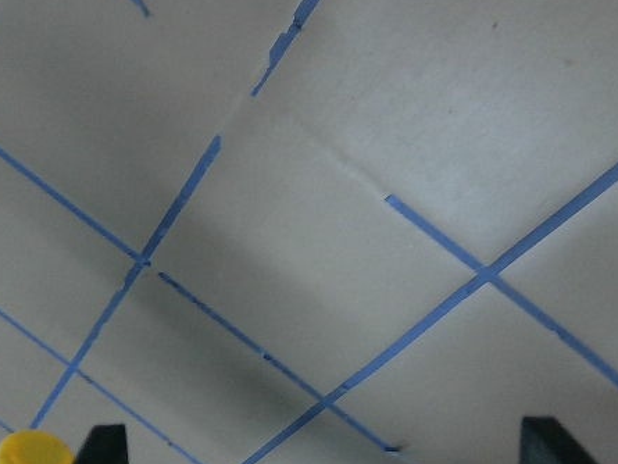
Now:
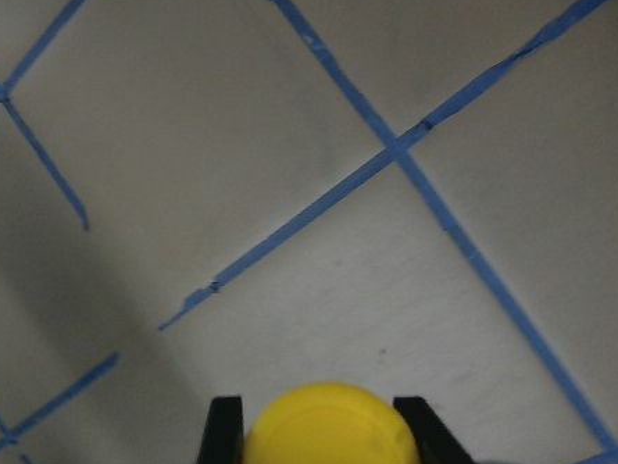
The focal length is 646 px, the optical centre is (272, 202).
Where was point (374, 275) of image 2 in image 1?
out of view
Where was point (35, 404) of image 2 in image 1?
[155, 219]
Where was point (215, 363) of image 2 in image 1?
[320, 107]
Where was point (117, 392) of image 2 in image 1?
[229, 176]
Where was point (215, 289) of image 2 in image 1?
[299, 27]
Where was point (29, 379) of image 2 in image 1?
[141, 197]
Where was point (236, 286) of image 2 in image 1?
[320, 14]
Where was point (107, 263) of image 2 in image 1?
[180, 43]
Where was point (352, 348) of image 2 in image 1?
[460, 32]
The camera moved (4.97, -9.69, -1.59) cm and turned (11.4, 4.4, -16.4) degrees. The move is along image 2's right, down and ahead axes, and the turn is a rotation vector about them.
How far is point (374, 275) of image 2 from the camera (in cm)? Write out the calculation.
Same point in image 1: out of view, so can't triangulate
Depth: about 44.9 cm
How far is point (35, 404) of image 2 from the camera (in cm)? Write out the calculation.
Same point in image 1: (155, 219)
Lens distortion: small
Without the rotation = (155, 219) rotated by (-11.4, -4.4, 16.4) degrees = (82, 307)
Disparity in y = 307 - 404 = -97 px
Pixels from centre = 307 - 202 = 105 px
Depth = (focal length * move down - pixels from centre * move ahead) / disparity = (646 * (-9.69) - 105 * (-1.59)) / (-97) = (-6259.74 - (-166.95)) / (-97) = -6092.79 / (-97) = 62.8 cm
